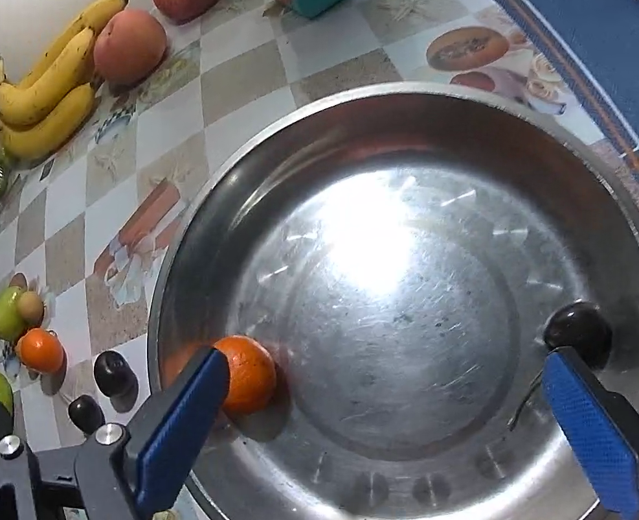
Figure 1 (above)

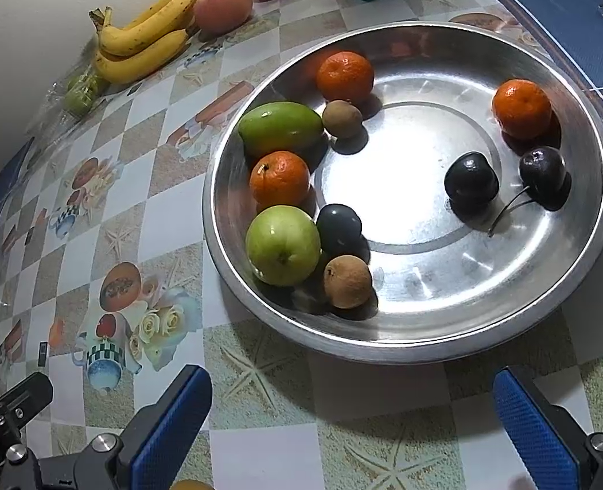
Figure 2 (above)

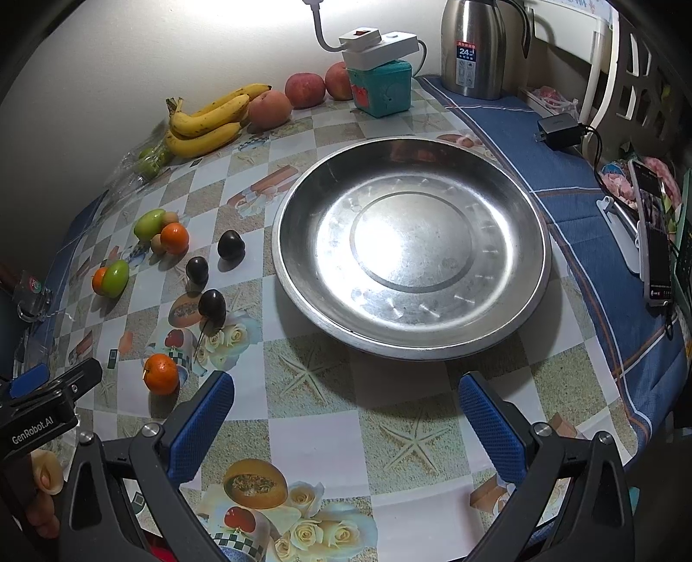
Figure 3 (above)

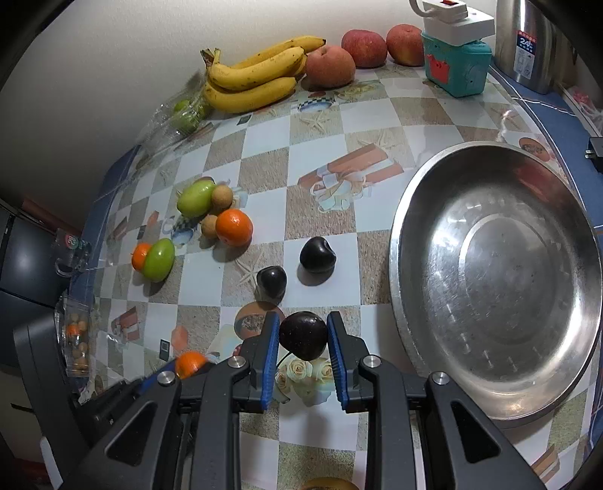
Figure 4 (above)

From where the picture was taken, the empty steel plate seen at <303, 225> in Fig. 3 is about 237 millimetres away.
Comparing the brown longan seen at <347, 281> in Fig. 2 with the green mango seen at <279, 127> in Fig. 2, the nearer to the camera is the brown longan.
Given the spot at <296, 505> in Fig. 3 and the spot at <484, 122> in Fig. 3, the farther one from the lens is the spot at <484, 122> in Fig. 3.
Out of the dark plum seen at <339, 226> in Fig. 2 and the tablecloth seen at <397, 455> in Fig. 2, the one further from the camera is the dark plum.
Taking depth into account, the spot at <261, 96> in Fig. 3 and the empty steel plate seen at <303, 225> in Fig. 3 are 309 millimetres apart.
